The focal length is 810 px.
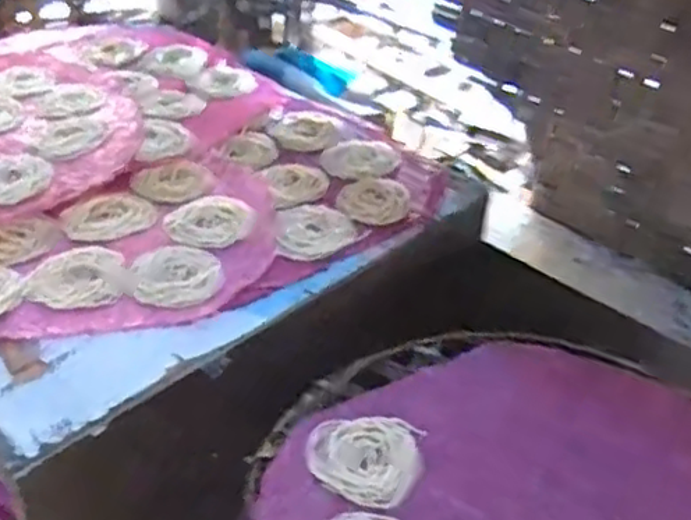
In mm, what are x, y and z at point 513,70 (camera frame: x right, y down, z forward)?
(209, -236, 1033)

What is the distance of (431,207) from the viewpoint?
0.79 metres

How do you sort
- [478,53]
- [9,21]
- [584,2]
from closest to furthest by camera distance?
[584,2], [478,53], [9,21]

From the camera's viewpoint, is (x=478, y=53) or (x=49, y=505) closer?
(x=49, y=505)

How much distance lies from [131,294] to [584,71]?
1.943 feet

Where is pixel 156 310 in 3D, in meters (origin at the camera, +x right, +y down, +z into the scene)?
(-0.152, 0.041, 0.651)

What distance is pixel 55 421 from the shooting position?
21.28 inches

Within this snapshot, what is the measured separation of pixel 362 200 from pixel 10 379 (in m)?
0.37

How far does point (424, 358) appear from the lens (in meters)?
0.66

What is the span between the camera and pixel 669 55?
86.5cm

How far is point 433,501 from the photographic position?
55.3cm

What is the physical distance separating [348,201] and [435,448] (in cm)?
28.3

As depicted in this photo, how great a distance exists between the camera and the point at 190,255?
69.4 centimetres

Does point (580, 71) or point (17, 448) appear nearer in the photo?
point (17, 448)

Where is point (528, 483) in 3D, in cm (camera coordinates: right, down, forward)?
(13.1, 16.0, 58.0)

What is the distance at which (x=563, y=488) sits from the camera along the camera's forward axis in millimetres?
580

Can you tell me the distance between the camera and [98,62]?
3.160 feet

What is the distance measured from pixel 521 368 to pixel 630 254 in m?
0.41

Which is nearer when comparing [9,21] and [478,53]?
[478,53]

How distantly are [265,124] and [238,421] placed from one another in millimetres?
337

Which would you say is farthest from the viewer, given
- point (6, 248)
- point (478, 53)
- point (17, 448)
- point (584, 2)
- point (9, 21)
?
point (9, 21)

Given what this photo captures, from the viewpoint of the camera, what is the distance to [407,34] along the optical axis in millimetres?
1363

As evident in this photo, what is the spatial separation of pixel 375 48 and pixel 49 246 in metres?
0.81
